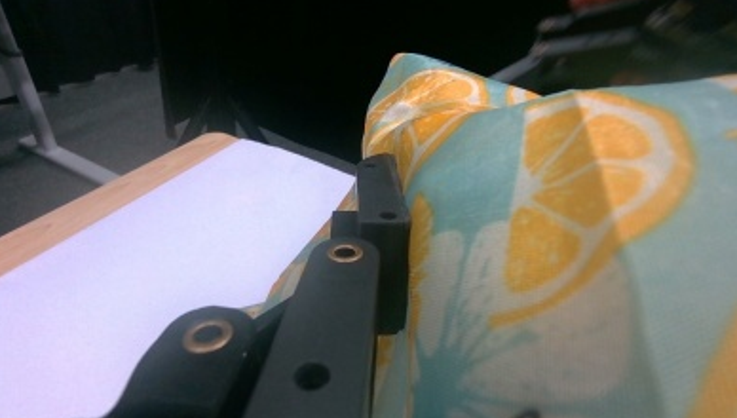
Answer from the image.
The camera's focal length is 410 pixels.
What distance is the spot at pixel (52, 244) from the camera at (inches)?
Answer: That's 15.4in.
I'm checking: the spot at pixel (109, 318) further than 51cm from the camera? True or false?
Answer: false
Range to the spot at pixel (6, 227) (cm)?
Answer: The camera is 126.4cm from the spot at pixel (6, 227).
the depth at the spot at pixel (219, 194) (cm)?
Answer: That's 45.8cm.
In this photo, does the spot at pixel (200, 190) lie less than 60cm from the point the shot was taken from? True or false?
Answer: true
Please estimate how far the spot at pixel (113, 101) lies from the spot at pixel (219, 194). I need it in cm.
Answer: Around 195.8cm.
